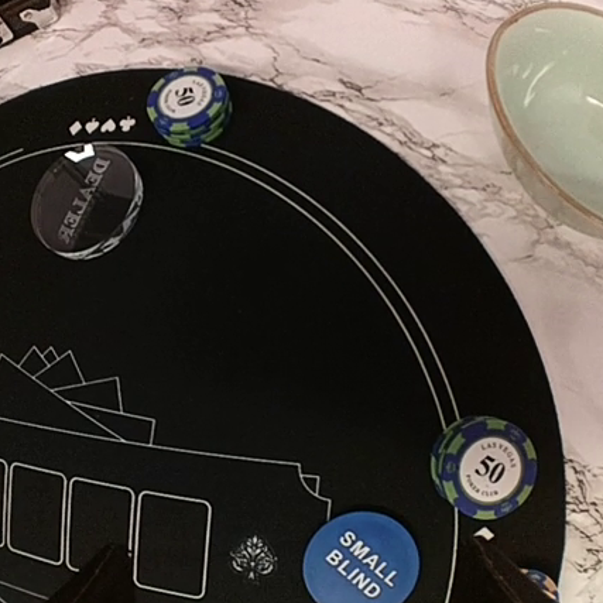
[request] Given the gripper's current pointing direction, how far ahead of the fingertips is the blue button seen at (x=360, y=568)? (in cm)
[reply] It's 5.9 cm.
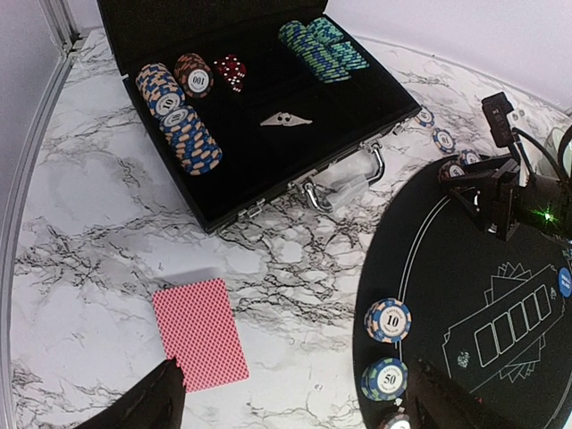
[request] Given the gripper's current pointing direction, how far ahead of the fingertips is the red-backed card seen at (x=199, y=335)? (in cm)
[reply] It's 10.5 cm.
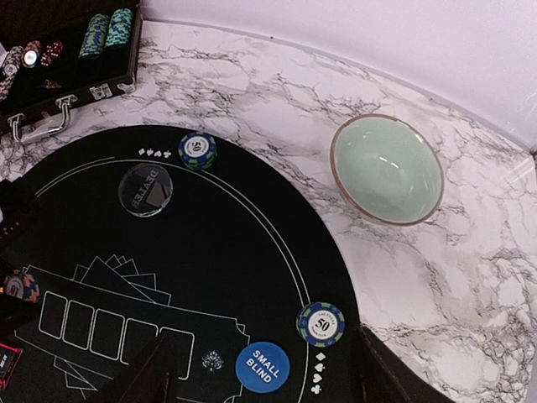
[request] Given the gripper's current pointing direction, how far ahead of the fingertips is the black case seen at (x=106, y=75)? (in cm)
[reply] It's 30.5 cm.
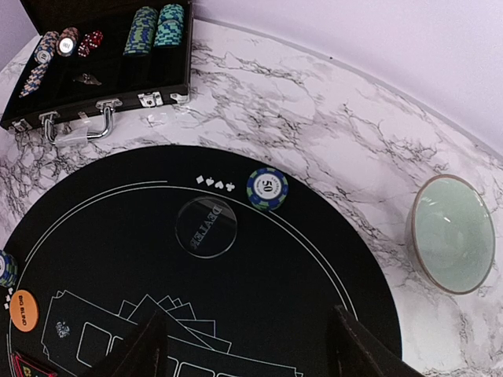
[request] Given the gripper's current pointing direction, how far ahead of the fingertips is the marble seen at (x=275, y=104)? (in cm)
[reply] It's 27.7 cm.
